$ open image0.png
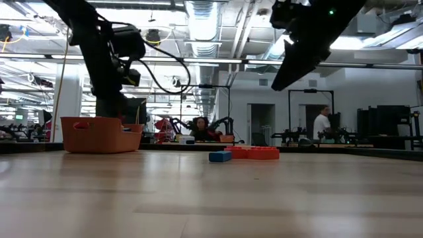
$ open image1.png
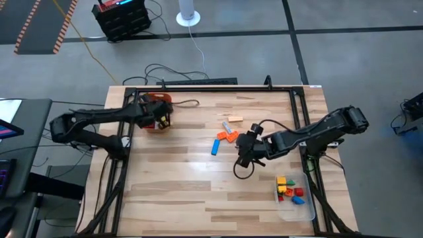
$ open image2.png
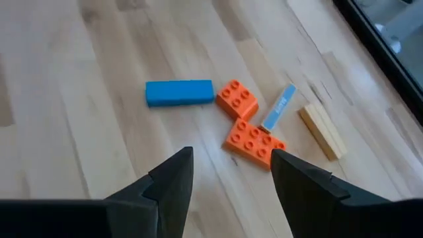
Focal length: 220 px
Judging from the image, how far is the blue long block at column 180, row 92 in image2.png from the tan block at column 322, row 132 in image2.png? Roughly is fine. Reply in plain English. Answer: About 18 cm.
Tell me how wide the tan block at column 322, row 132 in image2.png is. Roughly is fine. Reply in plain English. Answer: That'd be about 3 cm.
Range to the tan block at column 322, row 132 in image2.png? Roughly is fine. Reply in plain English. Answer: 26 cm.
